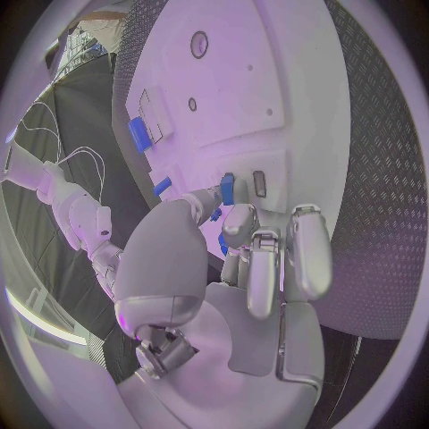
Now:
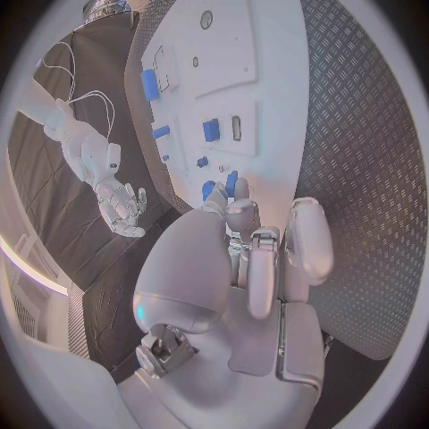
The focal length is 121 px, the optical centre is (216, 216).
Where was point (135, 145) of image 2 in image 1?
[136, 189]
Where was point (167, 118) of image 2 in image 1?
[166, 169]
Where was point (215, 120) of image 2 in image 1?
[231, 175]
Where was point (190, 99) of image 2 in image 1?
[192, 149]
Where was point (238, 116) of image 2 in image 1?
[261, 171]
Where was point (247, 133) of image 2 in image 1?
[274, 189]
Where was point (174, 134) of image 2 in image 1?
[178, 186]
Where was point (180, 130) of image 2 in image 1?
[184, 182]
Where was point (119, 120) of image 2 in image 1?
[116, 167]
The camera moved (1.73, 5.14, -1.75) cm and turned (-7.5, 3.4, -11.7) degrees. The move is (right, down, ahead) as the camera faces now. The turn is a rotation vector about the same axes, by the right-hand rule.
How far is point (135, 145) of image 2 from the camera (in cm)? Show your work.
Same point in image 1: (136, 189)
Lens distortion: too large to triangulate
Depth ~ 95.0 cm
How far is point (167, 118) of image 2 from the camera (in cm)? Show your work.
Same point in image 1: (166, 169)
Lens distortion: too large to triangulate
Depth ~ 21.4 cm
